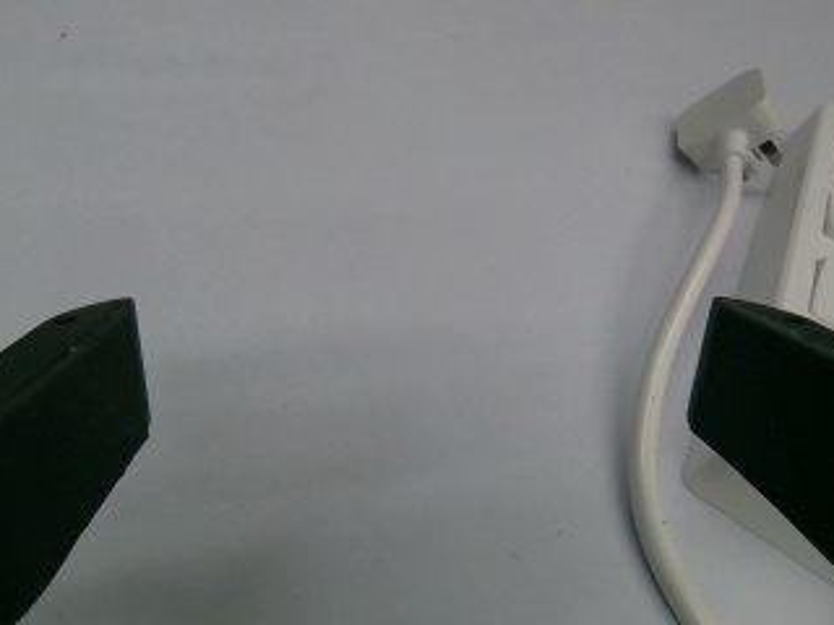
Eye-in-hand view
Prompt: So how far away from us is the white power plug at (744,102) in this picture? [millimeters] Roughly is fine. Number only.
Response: 228

